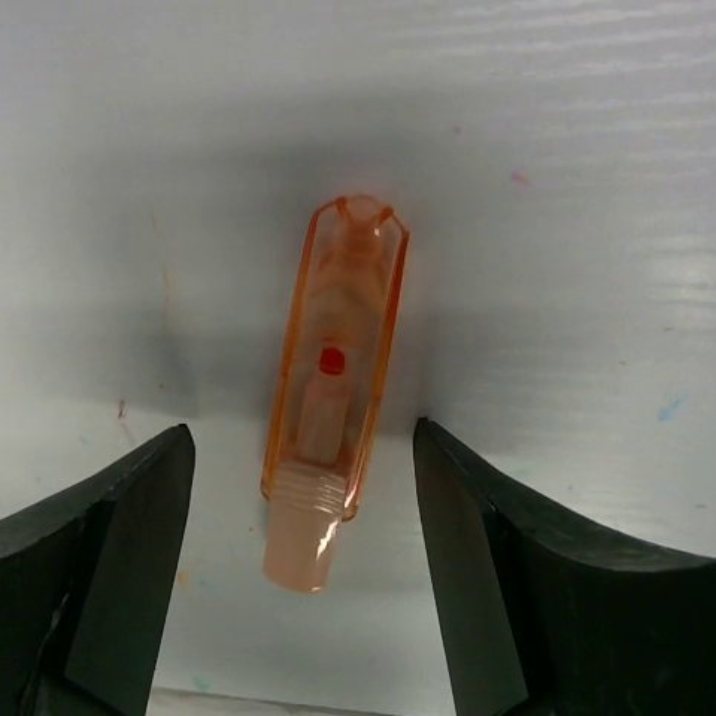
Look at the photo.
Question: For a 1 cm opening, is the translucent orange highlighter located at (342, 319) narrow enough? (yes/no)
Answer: No.

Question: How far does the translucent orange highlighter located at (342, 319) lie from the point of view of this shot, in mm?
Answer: Depth: 132 mm.

